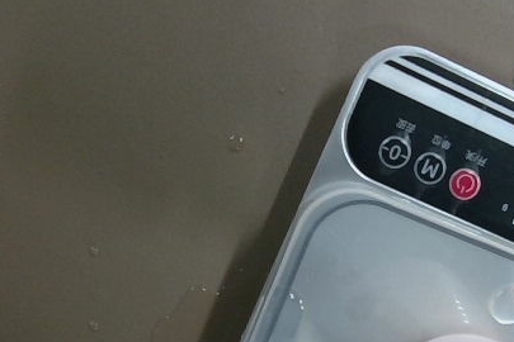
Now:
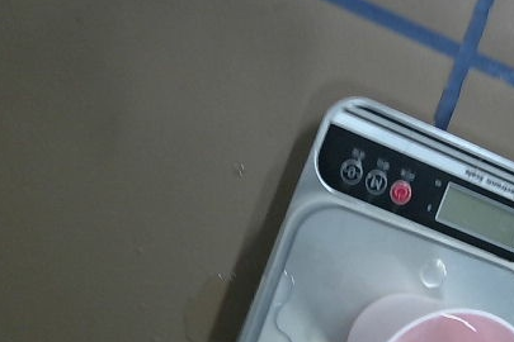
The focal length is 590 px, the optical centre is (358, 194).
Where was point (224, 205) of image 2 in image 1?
[212, 192]
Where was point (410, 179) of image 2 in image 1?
[480, 164]
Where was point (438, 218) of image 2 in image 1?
out of view
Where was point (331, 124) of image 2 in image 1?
[369, 82]
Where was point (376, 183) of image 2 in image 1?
[430, 168]
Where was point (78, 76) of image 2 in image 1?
[14, 1]
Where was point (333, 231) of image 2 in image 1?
[364, 236]
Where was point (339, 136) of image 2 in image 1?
[379, 98]
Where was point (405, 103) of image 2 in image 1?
[474, 57]
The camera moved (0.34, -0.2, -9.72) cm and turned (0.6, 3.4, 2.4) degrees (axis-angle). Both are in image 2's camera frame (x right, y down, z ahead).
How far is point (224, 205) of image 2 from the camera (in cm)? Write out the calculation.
Same point in image 1: (212, 192)
Lens distortion: small
Corrected for the turn = (212, 192) rotated by (-0.6, -3.4, -2.4) degrees = (174, 205)
Parallax in x = 174 - 224 = -50 px
Pixels from centre = 174 - 358 = -184 px
Depth = (focal length * move right - pixels from centre * move ahead) / parallax = (590 * 0.34 - (-184) * (-9.72)) / (-50) = (200.6 - 1788.48) / (-50) = -1587.88 / (-50) = 31.8 cm
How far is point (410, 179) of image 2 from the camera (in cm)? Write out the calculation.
Same point in image 1: (480, 164)
Lens distortion: small
Corrected for the turn = (480, 164) rotated by (-0.6, -3.4, -2.4) degrees = (443, 166)
Parallax in x = 443 - 410 = 33 px
Pixels from centre = 443 - 358 = 85 px
Depth = (focal length * move right - pixels from centre * move ahead) / parallax = (590 * 0.34 - 85 * (-9.72)) / 33 = (200.6 - (-826.2)) / 33 = 1026.8 / 33 = 31.1 cm
